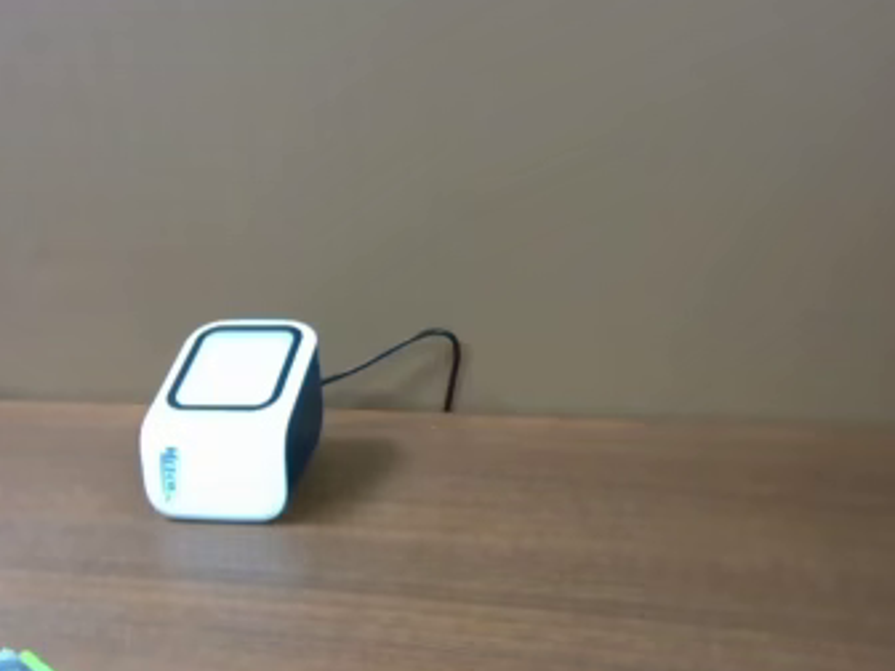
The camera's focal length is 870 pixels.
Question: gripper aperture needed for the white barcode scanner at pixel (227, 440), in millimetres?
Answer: 103

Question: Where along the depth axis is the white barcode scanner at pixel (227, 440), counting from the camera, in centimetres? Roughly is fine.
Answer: 49

